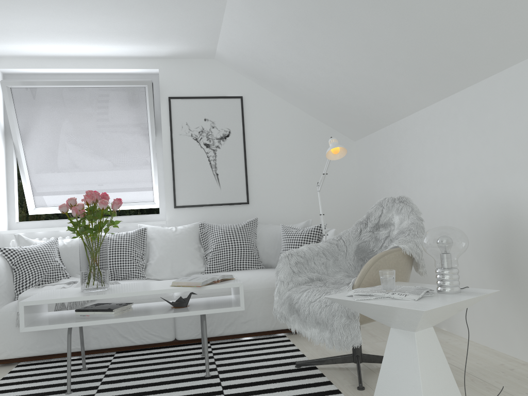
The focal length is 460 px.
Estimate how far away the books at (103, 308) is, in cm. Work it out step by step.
Opposite edges: (76, 309), (131, 307)
Physical span ≈ 32.3 cm
Apparent span = √((131 − 76)² + (309 − 307)²) = 55 px
Distance from the camera = focal length × physical span ÷ apparent span = 460 × 32.3 ÷ 55 = 270.1 cm
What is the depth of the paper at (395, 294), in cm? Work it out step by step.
Opposite edges: (348, 293), (432, 294)
Physical span ≈ 35.9 cm
Apparent span = √((432 − 348)² + (294 − 293)²) = 84 px
Distance from the camera = focal length × physical span ÷ apparent span = 460 × 35.9 ÷ 84 = 196.6 cm
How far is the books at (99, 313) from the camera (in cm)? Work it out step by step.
Opposite edges: (75, 314), (131, 308)
Physical span ≈ 33.8 cm
Apparent span = √((131 − 75)² + (314 − 308)²) = 56 px
Distance from the camera = focal length × physical span ÷ apparent span = 460 × 33.8 ÷ 56 = 277.6 cm
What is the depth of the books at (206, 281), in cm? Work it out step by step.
Opposite edges: (173, 281), (233, 279)
Physical span ≈ 36.2 cm
Apparent span = √((233 − 173)² + (281 − 279)²) = 60 px
Distance from the camera = focal length × physical span ÷ apparent span = 460 × 36.2 ÷ 60 = 277.5 cm
